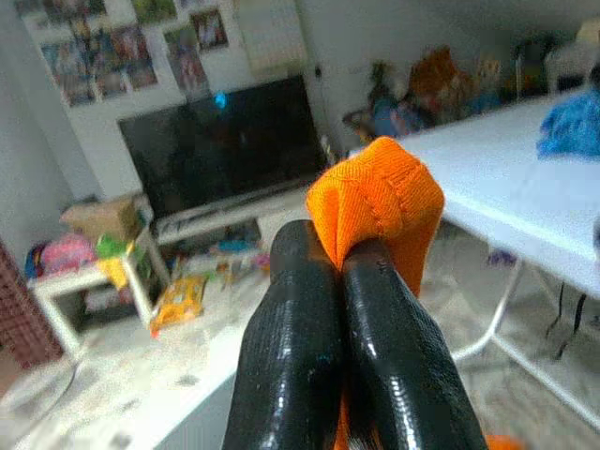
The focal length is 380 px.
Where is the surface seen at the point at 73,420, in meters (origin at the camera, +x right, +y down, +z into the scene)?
(-0.739, 0.625, 1.219)

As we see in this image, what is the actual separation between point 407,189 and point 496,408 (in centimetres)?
109.0

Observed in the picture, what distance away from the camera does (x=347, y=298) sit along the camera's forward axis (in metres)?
0.07

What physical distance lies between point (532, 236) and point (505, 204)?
75 mm

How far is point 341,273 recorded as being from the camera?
0.07 m

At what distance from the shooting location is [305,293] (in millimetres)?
65

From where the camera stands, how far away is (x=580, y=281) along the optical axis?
0.40 metres

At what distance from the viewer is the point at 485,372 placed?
105.7 cm

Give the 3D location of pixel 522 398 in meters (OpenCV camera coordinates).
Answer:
(0.556, 0.439, 0.961)

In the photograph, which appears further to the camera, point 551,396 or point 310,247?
point 551,396

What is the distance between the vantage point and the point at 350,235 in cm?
8.0

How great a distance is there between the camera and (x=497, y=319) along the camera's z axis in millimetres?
1055

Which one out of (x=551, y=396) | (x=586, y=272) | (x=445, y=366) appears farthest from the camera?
(x=551, y=396)

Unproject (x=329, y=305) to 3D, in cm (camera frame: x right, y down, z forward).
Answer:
(0.4, 1.4, 6.5)

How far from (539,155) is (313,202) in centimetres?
71.4

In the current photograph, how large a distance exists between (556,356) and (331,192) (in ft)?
4.09

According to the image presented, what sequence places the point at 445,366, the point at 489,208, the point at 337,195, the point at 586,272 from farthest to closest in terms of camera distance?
the point at 489,208 → the point at 586,272 → the point at 337,195 → the point at 445,366

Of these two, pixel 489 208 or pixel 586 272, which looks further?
pixel 489 208

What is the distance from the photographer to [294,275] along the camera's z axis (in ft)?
0.23

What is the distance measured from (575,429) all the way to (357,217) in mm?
1106

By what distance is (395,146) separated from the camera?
0.09 metres

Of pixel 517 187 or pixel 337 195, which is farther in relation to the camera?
pixel 517 187

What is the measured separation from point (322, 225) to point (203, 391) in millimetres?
376
